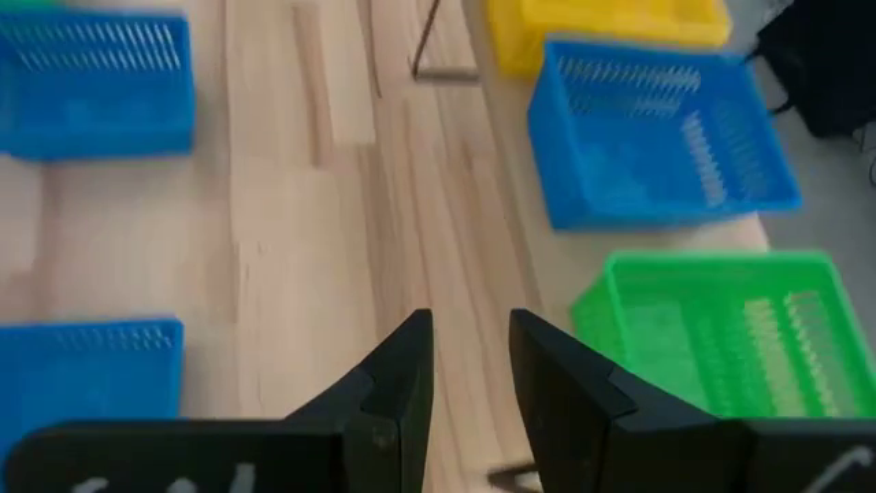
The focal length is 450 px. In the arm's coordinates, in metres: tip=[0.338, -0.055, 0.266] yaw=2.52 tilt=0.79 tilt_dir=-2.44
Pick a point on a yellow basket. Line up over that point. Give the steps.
Yellow basket: at (689, 22)
Where the gripper would land: (367, 402)
Error right in the image ≈ 0.187 m
Error up in the image ≈ 0.240 m
Image right, in the arm's axes = (cos(yaw), sin(yaw)) = (cos(2.52), sin(2.52)) = (-0.813, 0.582)
Image up, in the arm's axes = (-sin(yaw), cos(yaw)) = (-0.582, -0.813)
Move = error right · image right + error up · image up = 0.187 · (-0.813, 0.582) + 0.240 · (-0.582, -0.813) = (-0.292, -0.086) m
New position = tip + move = (0.338, -0.055) + (-0.292, -0.086) = (0.046, -0.141) m
Length of the move = √((-0.292)² + (-0.086)²) = 0.304 m
Lined up before the move (within 0.02 m)? 0.304 ≥ 0.02, so no
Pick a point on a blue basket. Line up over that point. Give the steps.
Blue basket: at (654, 144)
Where the gripper would land: (367, 402)
Error right in the image ≈ 0.184 m
Error up in the image ≈ 0.172 m
Image right, in the arm's axes = (cos(yaw), sin(yaw)) = (cos(2.52), sin(2.52)) = (-0.813, 0.582)
Image up, in the arm's axes = (-sin(yaw), cos(yaw)) = (-0.582, -0.813)
Move = error right · image right + error up · image up = 0.184 · (-0.813, 0.582) + 0.172 · (-0.582, -0.813) = (-0.250, -0.033) m
New position = tip + move = (0.338, -0.055) + (-0.250, -0.033) = (0.088, -0.088) m
Length of the move = √((-0.250)² + (-0.033)²) = 0.252 m
Lined up before the move (within 0.02 m)? 0.252 ≥ 0.02, so no
